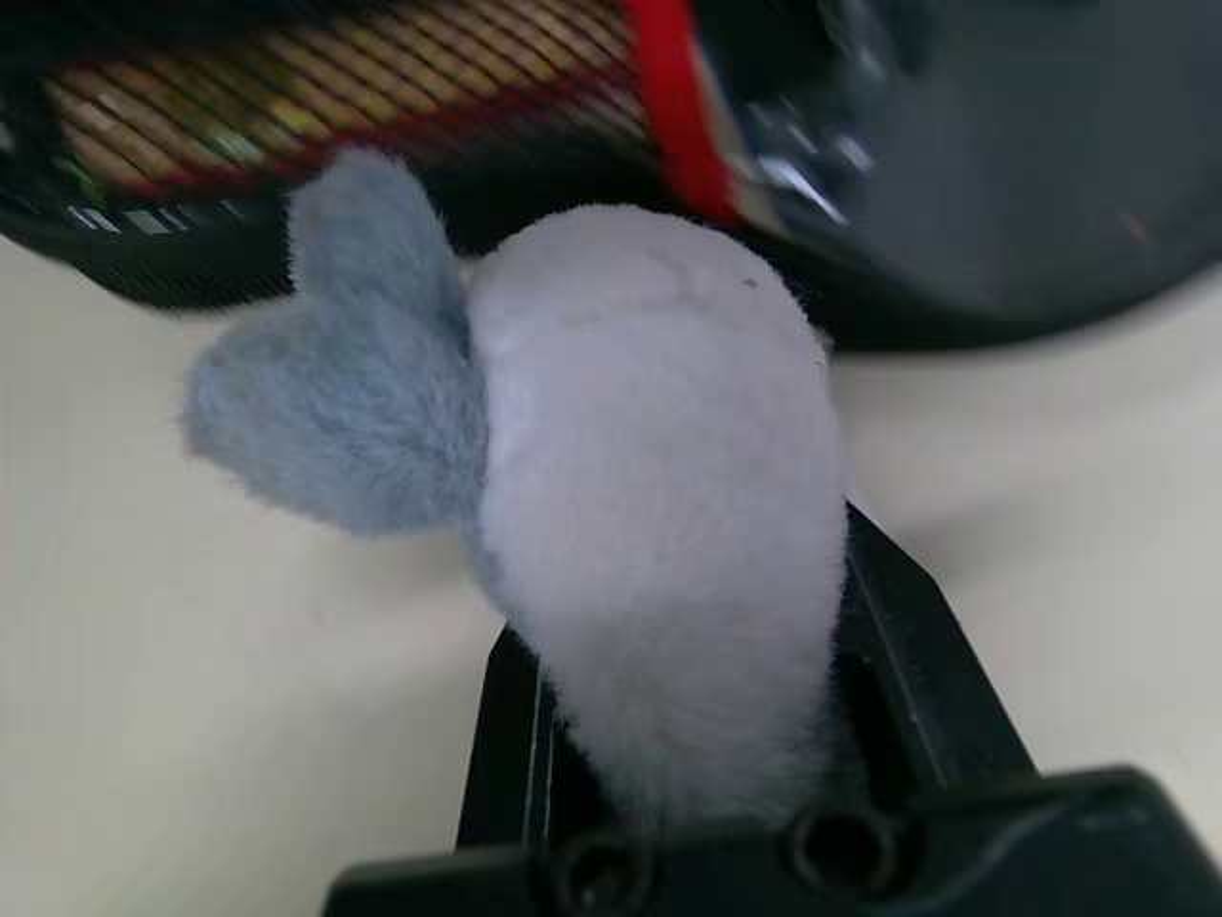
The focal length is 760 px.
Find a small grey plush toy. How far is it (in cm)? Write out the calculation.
Position in the image: (608, 411)
Edge pixels: (294, 201), (831, 655)
Span in pixels = √((831 − 294)² + (655 − 201)²) = 703 px
Real span ≈ 5.9 cm
Distance = focal length × real span ÷ span in pixels = 760 × 5.9 ÷ 703 = 6.4 cm
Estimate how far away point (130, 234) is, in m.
0.124
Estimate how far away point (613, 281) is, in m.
0.065
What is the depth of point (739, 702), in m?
0.061
